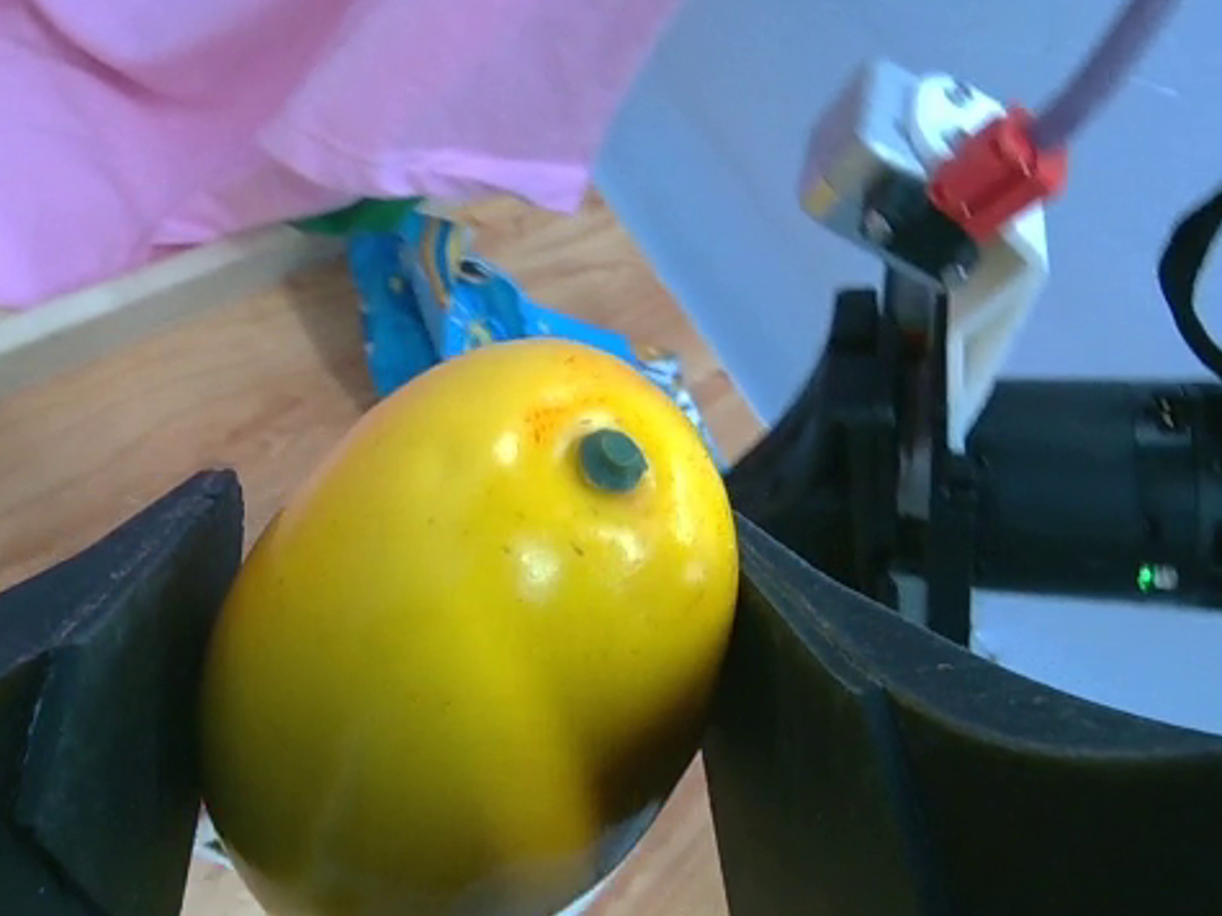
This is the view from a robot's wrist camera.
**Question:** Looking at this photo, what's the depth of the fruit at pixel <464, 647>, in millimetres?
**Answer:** I'd estimate 95 mm.

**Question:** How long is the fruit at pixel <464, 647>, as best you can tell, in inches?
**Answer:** Roughly 2.8 in.

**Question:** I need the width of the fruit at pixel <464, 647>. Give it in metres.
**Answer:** Approximately 0.049 m.

